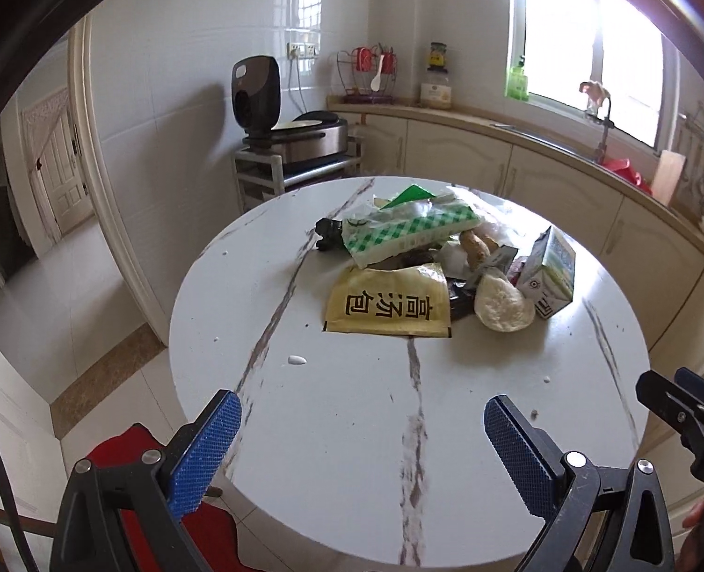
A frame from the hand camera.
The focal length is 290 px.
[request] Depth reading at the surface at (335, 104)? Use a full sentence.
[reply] From the lens, the surface at (335, 104) is about 113.7 centimetres away.
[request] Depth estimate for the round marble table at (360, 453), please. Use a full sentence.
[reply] The distance from the camera to the round marble table at (360, 453) is 21.6 centimetres.
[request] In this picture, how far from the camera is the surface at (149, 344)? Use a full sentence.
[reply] In camera coordinates, the surface at (149, 344) has a depth of 121.3 centimetres.
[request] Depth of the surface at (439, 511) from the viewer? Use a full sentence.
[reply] The camera's distance to the surface at (439, 511) comes out to 17.4 centimetres.
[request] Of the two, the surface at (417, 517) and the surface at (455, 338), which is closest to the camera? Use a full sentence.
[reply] Between the surface at (417, 517) and the surface at (455, 338), the one closer to the camera is the surface at (417, 517).
